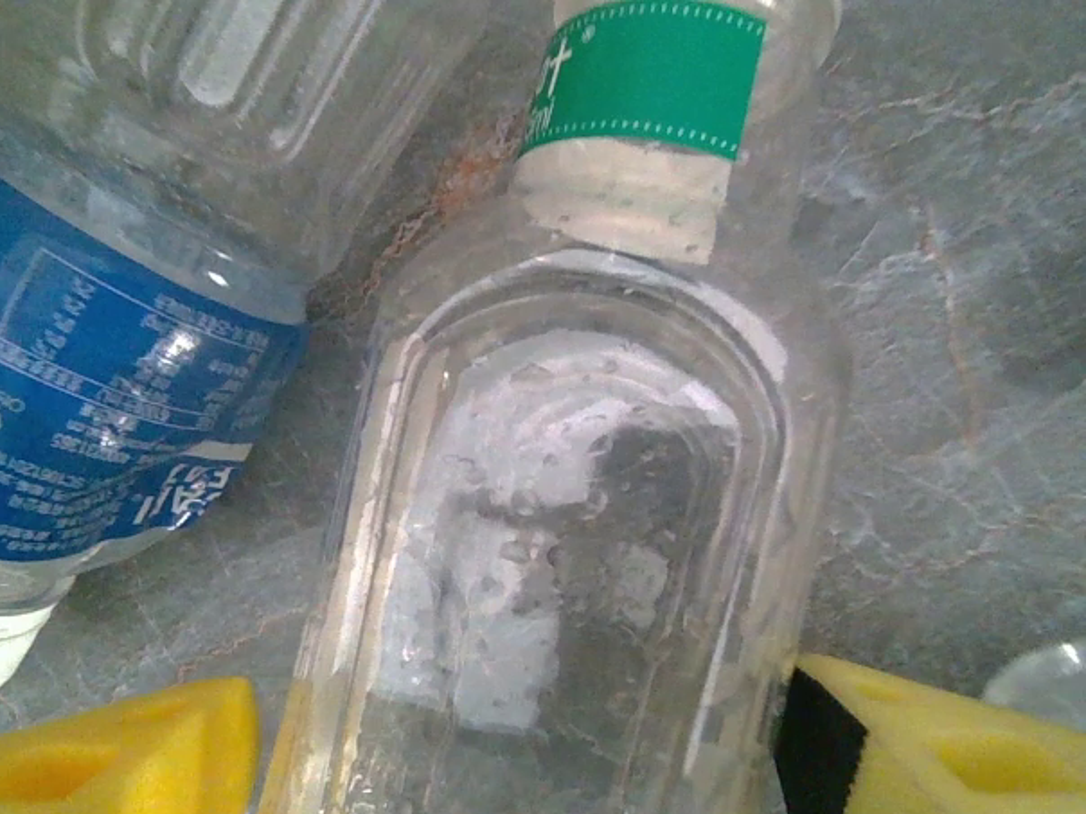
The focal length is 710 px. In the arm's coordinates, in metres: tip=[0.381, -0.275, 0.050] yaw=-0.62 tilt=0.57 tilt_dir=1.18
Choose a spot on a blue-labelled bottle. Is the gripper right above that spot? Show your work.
Blue-labelled bottle: at (78, 412)
Spot straight below the gripper: (542, 643)
Offset right in the image ≈ -0.054 m
Offset up in the image ≈ 0.038 m
Image right, in the arm's axes = (cos(yaw), sin(yaw)) = (cos(-0.62), sin(-0.62)) = (0.814, -0.581)
Image up, in the arm's axes = (-sin(yaw), cos(yaw)) = (0.581, 0.814)
Move = offset right × image right + offset up × image up = -0.054 × (0.814, -0.581) + 0.038 × (0.581, 0.814) = (-0.022, 0.062) m
Target = tip + move = (0.381, -0.275) + (-0.022, 0.062) = (0.359, -0.213) m
Distance to move = √((-0.022)² + 0.062²) = 0.066 m
Lined up (within 0.02 m)? 0.066 ≥ 0.02, so no
